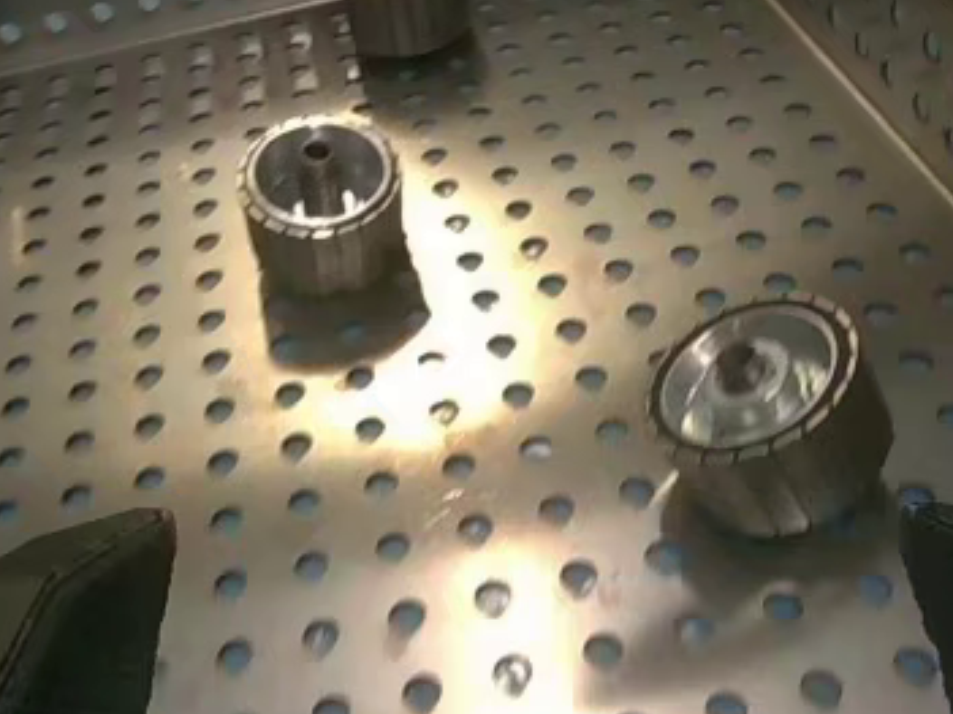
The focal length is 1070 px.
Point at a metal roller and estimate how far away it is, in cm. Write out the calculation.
Position in the image: (767, 405)
Endpoints: (723, 312), (827, 521)
Span in the image = sqrt((827 - 723)^2 + (521 - 312)^2) = 233 px
Real span: about 4.1 cm
Depth = focal length * real span / span in the image = 1070 * 4.1 / 233 = 18.8 cm
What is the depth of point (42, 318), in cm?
25.9
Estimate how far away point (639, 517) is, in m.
0.192
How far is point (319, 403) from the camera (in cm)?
22.5
